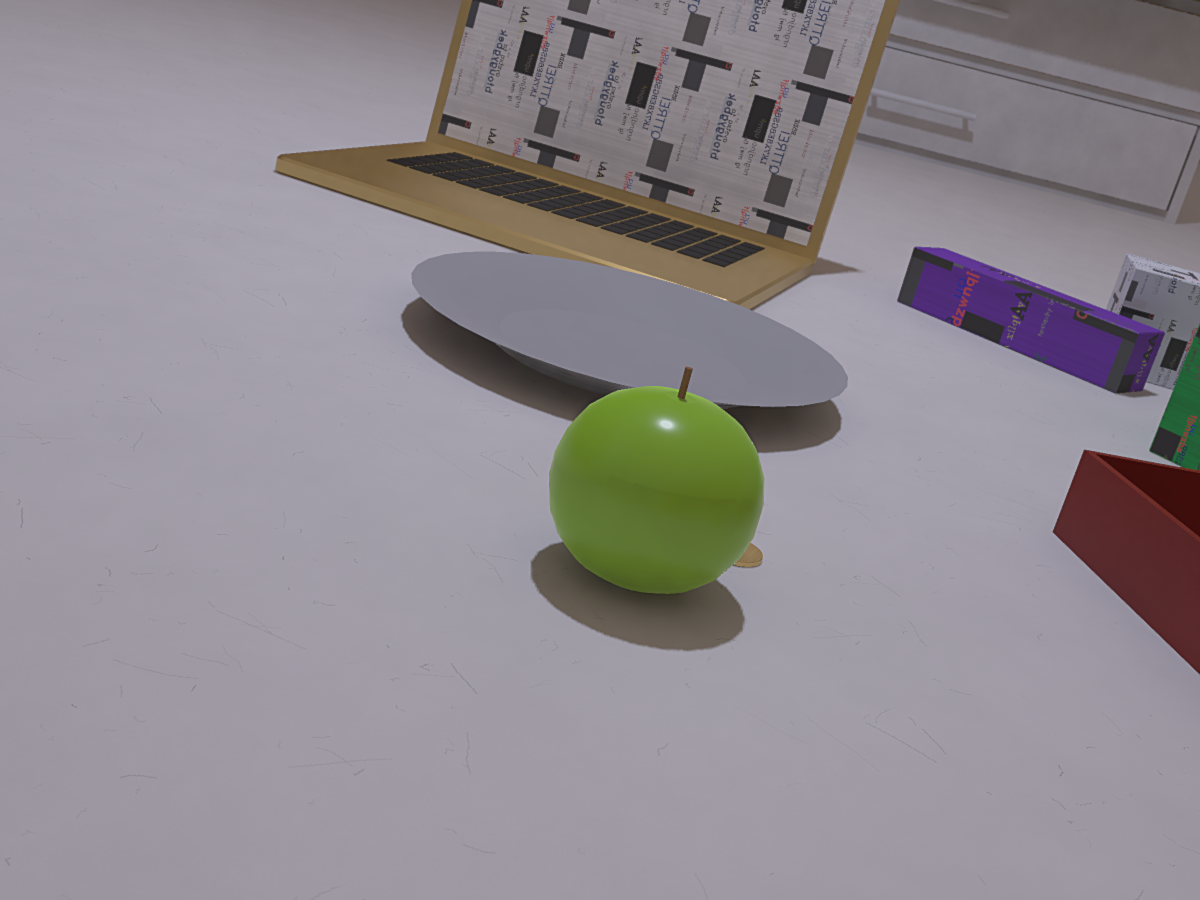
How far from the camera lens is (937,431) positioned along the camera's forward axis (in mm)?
729

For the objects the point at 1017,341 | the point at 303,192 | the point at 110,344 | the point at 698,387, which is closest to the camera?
the point at 110,344

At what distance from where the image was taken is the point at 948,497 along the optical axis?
0.631 meters

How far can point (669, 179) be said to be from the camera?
1.070 m

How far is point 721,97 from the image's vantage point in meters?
1.050

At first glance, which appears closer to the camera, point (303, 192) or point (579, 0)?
point (303, 192)

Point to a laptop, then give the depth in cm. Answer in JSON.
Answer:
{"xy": [637, 135], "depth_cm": 107.4}

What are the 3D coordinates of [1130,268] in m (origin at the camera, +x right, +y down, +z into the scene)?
(0.373, -0.128, 0.979)

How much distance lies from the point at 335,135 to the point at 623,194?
242 millimetres

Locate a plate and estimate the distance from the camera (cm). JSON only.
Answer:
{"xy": [626, 330], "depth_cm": 75.4}

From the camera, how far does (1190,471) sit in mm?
615

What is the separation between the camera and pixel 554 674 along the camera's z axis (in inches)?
15.63

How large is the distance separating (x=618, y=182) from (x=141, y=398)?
0.627m

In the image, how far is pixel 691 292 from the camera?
2.642 feet

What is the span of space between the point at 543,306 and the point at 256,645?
0.410m

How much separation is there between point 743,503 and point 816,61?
2.202 ft

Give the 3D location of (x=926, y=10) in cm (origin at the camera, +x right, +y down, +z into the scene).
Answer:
(47.8, -64.4, 203.8)

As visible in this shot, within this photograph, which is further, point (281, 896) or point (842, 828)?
point (842, 828)

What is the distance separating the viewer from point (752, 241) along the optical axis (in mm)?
1055
